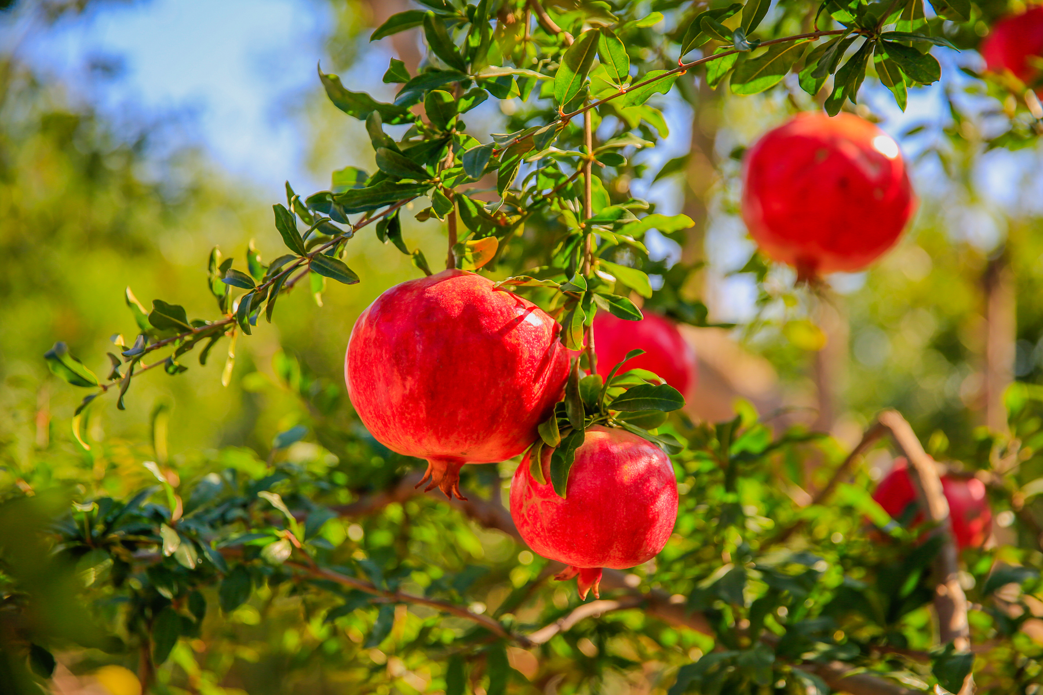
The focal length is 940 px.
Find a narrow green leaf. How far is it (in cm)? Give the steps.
Position in the image: (766, 68)
Edges: (731, 90), (806, 41)
Apparent size = sqrt((806 - 731)^2 + (90 - 41)^2) = 90 px
True size: about 4.0 cm
Depth = focal length * true size / apparent size = 940 * 4.0 / 90 = 41.8 cm
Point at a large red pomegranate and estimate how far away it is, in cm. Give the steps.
Position in the image: (455, 372)
Edges: (344, 364), (565, 378)
Apparent size = sqrt((565 - 344)^2 + (378 - 364)^2) = 221 px
True size: about 8.9 cm
Depth = focal length * true size / apparent size = 940 * 8.9 / 221 = 37.9 cm
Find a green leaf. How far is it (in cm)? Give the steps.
Position in the image: (362, 102)
Edges: (319, 78), (411, 122)
Apparent size = sqrt((411 - 319)^2 + (122 - 78)^2) = 102 px
True size: about 4.6 cm
Depth = focal length * true size / apparent size = 940 * 4.6 / 102 = 42.4 cm
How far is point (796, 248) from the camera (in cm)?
56.1
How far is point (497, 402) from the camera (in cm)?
37.4
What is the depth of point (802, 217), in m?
0.55
